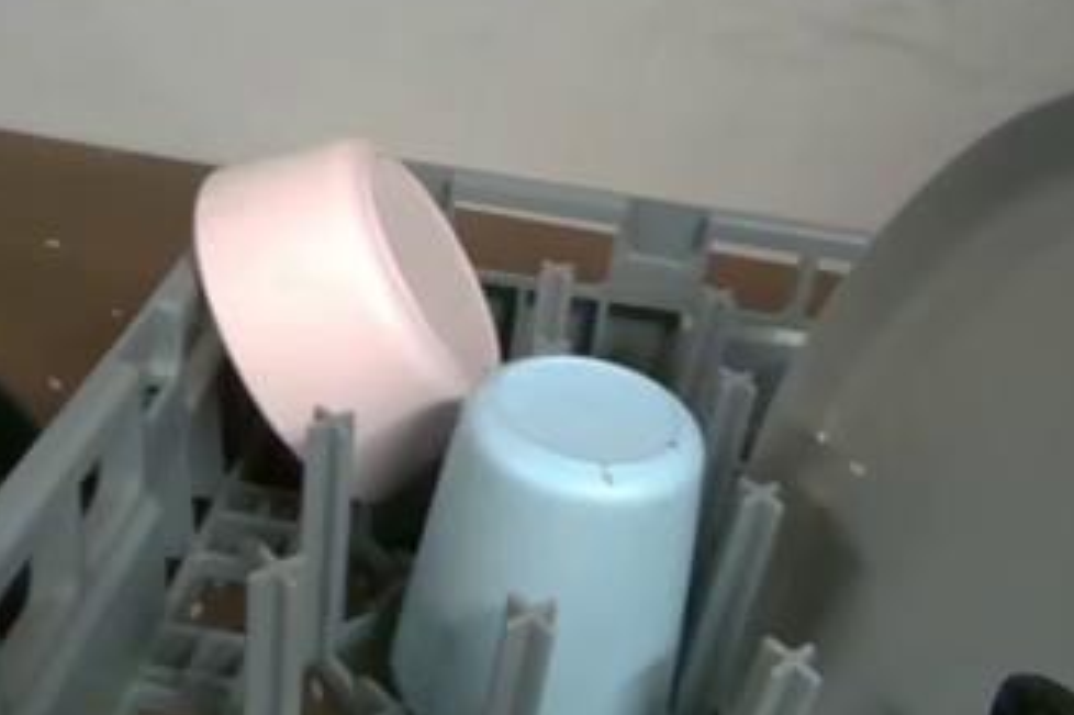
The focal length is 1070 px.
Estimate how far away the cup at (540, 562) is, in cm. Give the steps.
Actual span ≈ 6.3 cm
Edge pixels: (423, 538), (687, 594)
Apparent span = √((687 - 423)² + (594 - 538)²) = 270 px
Depth = focal length × actual span / apparent span = 1070 × 6.3 / 270 = 25.0 cm
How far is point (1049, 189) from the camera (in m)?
0.253
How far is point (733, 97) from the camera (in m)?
0.576
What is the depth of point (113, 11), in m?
0.609
